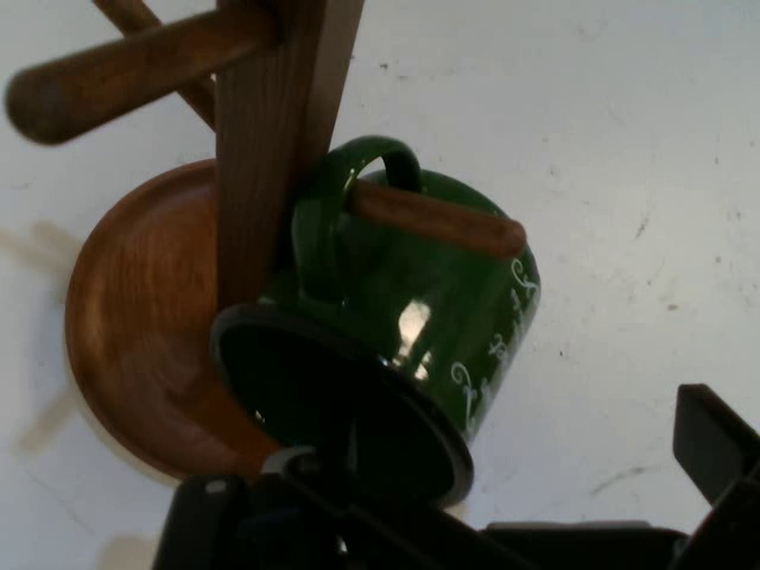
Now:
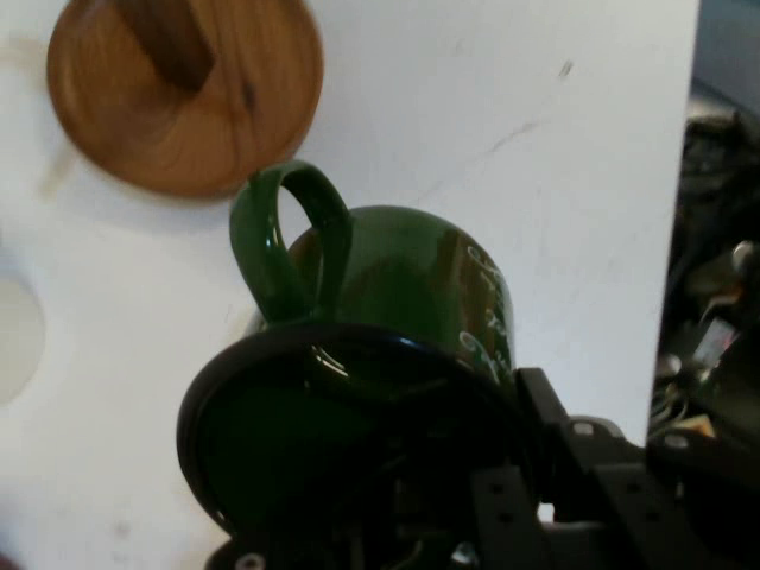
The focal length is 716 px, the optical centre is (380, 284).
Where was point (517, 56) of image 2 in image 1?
[624, 383]
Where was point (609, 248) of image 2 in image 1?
out of view
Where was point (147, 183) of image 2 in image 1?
[158, 458]
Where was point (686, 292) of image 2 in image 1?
out of view
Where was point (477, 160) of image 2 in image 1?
[572, 504]
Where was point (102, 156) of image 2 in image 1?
[109, 411]
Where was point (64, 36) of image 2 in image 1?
[102, 247]
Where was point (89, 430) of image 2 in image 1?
out of view
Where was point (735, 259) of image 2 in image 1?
out of view
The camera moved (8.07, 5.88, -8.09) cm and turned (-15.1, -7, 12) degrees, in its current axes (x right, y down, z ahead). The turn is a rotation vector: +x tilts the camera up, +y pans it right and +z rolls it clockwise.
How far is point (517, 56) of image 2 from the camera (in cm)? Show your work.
In image 1: (624, 383)
Lens distortion: small
Without the rotation = (624, 383) rotated by (15.1, 7, -12) degrees = (725, 129)
Shift in x = 725 - 517 = 208 px
Pixels from centre = 725 - 380 = 345 px
Depth = (focal length × move right - pixels from centre × move ahead) / shift = (716 × 8.07 - 345 × (-8.09)) / 208 = (5778.12 - (-2791.05)) / 208 = 8569.17 / 208 = 41.2 cm
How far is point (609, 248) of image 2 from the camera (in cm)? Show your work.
In image 1: out of view, so can't triangulate
Estimated depth ≈ 39.6 cm
